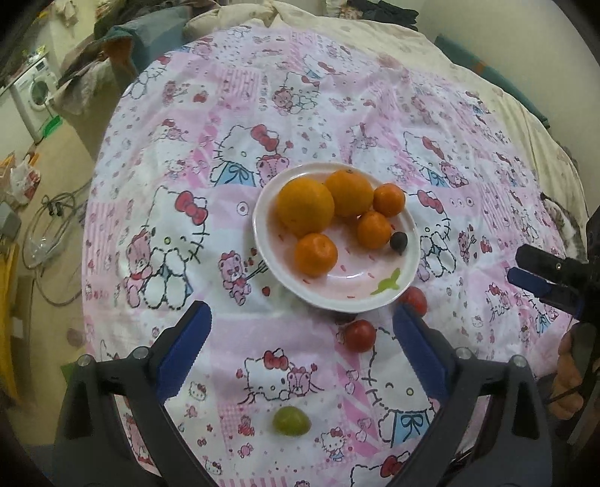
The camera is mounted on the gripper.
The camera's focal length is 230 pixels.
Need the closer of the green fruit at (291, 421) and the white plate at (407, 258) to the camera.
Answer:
The green fruit, by the look of it.
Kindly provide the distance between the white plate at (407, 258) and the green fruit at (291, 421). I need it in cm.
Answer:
approx 21.4 cm
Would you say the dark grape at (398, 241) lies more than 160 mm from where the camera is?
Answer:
Yep.
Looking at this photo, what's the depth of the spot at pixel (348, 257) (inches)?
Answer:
Maybe 10.3 in.
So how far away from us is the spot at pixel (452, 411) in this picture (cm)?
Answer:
About 3.9 cm.
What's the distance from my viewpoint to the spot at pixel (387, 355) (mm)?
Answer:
Depth: 211 mm.
